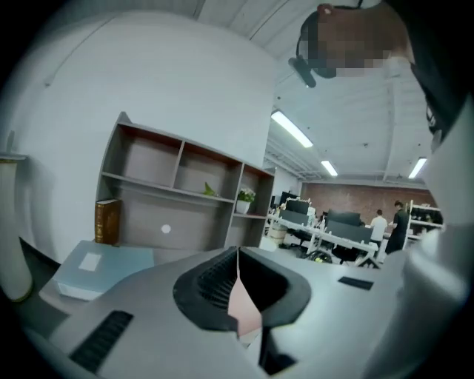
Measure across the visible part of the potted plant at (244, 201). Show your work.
True size ≈ 15.1 cm
Edge pixels: (242, 213), (248, 188)
Apparent size = √((248 - 242)² + (213 - 188)²) = 26 px
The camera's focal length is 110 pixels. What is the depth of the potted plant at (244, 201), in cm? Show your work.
Depth = focal length · true size / apparent size = 110 · 15.1 / 26 = 63.9 cm
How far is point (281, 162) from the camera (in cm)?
416.2
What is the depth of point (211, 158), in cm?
62.7
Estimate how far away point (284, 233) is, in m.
2.83
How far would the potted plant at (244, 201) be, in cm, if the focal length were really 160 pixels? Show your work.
Depth = focal length · true size / apparent size = 160 · 15.1 / 26 = 92.9 cm
